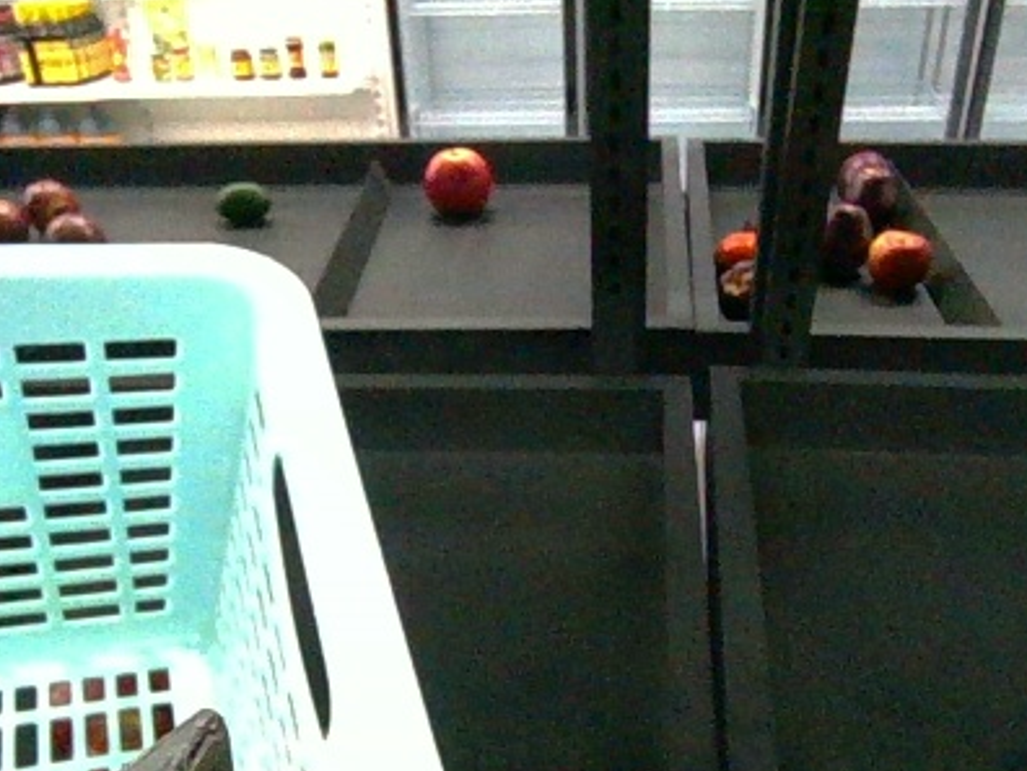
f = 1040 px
Test: the red apple width greater than 5 cm?
A. No
B. Yes
=> B
Depth to the basket, please.
A. 40.5 cm
B. 23.4 cm
=> A
Of the two, the divider and the red apple, which is closest to the camera?
A. the red apple
B. the divider
=> B
